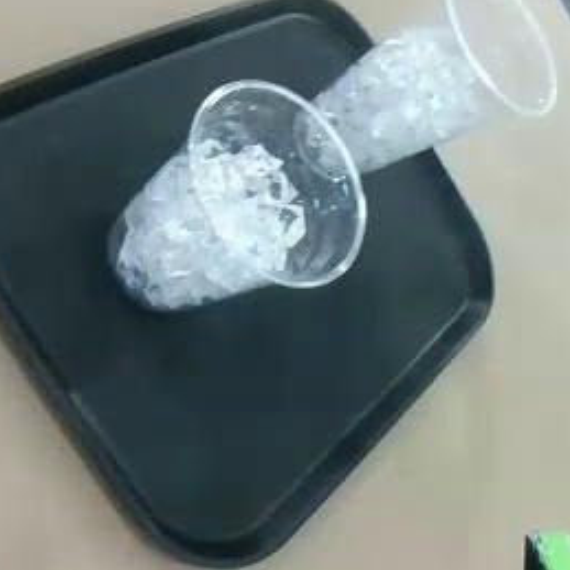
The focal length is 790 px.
- Could you work out the distance between the cup @ (256, 205) and the black tray @ (221, 417)? Answer in a sentence.
- The straight-line distance between the cup @ (256, 205) and the black tray @ (221, 417) is 11.8 centimetres.
- Please work out how wide the cup @ (256, 205) is. Answer in a sentence.
- The cup @ (256, 205) is approximately 11.0 centimetres in width.
- Of the cup @ (256, 205) and the black tray, which one is farther from the camera? Answer in a sentence.
- Of the black tray and the cup @ (256, 205), the one farther from the camera is the black tray.
